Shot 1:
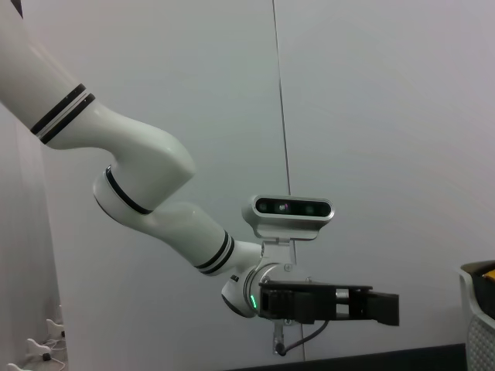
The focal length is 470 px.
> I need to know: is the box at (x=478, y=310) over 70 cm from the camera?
No
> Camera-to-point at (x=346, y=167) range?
80.1 cm
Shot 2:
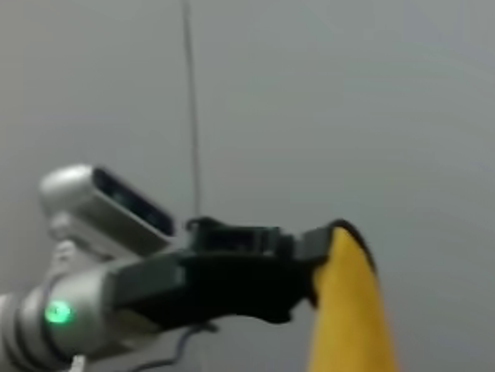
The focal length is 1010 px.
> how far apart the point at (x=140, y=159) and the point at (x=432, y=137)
23.1 cm
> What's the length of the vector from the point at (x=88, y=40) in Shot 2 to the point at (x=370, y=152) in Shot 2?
22.9 cm
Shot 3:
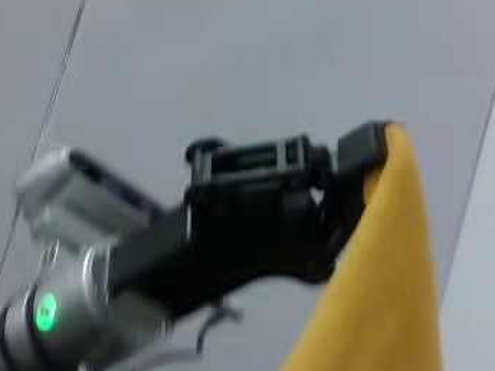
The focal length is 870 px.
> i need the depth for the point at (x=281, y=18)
77.6 cm
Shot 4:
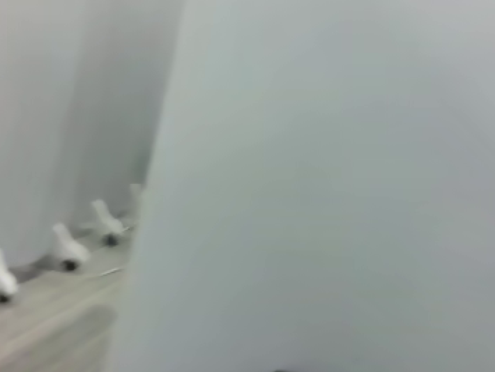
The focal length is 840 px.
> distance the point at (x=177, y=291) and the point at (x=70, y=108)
175.7 cm
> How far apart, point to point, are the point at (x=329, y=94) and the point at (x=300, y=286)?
17.5 cm
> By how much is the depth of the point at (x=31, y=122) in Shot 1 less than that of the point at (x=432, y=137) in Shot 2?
39.6 cm
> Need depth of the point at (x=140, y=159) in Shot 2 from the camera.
77.5 cm
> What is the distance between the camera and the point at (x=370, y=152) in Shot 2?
79.8 cm
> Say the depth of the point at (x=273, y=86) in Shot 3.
76.8 cm
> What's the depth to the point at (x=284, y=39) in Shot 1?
77.6 cm
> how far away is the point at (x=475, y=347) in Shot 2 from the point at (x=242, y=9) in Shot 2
33.0 cm
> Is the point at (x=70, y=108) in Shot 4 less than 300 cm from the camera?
Yes
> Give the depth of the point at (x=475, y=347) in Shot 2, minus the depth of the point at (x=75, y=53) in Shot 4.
-157.2 cm
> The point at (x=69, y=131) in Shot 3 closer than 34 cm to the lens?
No
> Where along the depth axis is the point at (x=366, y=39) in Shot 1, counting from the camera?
78.7 cm
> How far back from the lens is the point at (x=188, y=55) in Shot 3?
74.2 cm
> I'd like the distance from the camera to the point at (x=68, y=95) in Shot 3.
70.3 cm
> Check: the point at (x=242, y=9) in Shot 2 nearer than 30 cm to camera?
No
